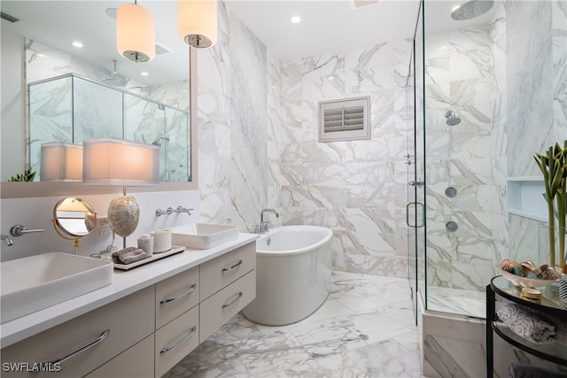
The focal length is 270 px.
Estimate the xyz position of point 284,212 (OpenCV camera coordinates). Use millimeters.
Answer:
(18, 326, 3691)

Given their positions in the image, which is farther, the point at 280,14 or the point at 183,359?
the point at 280,14

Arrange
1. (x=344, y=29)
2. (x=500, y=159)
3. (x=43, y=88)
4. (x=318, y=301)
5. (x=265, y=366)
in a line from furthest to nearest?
(x=344, y=29), (x=318, y=301), (x=500, y=159), (x=265, y=366), (x=43, y=88)

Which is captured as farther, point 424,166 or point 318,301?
point 318,301

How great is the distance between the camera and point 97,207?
54.9 inches

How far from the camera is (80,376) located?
81cm

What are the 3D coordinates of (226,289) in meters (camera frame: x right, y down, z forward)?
(-0.32, 0.57, 1.52)

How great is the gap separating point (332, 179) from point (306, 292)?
1.60 metres

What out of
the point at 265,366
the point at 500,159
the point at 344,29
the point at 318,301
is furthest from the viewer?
the point at 344,29

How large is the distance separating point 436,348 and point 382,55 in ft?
9.95

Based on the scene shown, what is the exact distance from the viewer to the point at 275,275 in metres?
2.16

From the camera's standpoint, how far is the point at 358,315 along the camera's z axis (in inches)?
91.3

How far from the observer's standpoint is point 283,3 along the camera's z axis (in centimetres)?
250

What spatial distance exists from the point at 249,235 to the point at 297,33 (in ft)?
7.87

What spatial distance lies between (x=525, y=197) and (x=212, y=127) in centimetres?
235

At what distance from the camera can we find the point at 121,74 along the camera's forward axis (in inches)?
60.6

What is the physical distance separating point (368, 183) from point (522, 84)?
1688mm

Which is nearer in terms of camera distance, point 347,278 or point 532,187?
point 532,187

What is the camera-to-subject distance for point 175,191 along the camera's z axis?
1.93 metres

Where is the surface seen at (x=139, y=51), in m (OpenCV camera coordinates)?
(-0.85, -0.81, 1.60)

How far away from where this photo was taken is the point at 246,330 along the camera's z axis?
6.89 ft

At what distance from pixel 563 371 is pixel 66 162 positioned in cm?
257

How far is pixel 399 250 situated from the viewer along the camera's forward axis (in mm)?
3189
